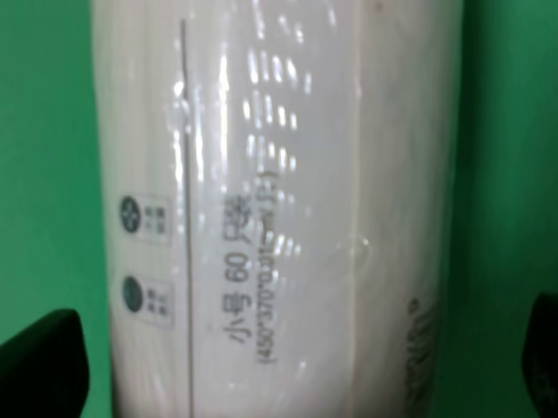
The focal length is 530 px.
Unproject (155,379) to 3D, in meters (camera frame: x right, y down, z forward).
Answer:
(-0.020, 0.026, 0.083)

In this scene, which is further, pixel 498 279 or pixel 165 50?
pixel 498 279

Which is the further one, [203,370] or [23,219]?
[23,219]

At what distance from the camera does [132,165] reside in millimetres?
77

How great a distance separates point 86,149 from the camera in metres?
0.136

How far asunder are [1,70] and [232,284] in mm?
97

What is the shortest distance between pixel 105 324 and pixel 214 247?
0.278ft

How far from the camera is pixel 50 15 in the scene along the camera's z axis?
0.427 feet

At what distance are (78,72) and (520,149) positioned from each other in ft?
0.365

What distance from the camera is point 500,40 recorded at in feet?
0.418

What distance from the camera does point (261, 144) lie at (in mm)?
71

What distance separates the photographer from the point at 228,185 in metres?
0.072

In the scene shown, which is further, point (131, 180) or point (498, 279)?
point (498, 279)

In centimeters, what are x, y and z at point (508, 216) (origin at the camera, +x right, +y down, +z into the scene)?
(5.7, 0.1, 13.5)

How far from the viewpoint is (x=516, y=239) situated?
0.136m

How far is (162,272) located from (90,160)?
0.071 m

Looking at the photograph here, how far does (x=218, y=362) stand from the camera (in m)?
0.078

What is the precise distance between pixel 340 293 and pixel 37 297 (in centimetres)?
10.2

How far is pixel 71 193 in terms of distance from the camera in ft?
0.455

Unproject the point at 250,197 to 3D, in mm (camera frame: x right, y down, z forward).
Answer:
(-5, -2, 72)
